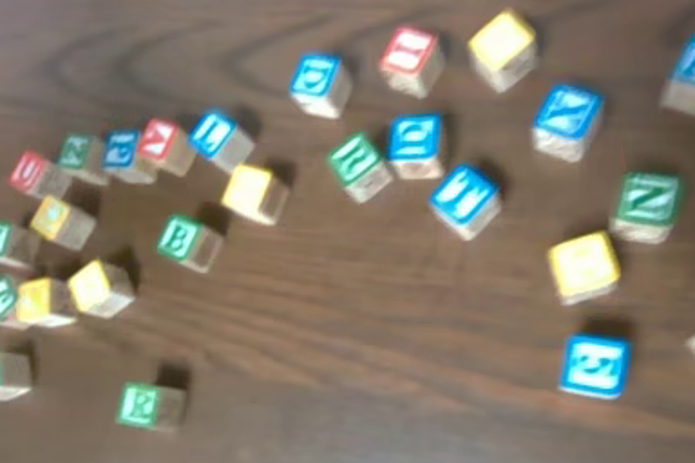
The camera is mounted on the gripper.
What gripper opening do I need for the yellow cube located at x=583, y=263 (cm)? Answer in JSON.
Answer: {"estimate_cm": 4}
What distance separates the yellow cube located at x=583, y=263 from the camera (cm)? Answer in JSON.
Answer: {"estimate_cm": 34}
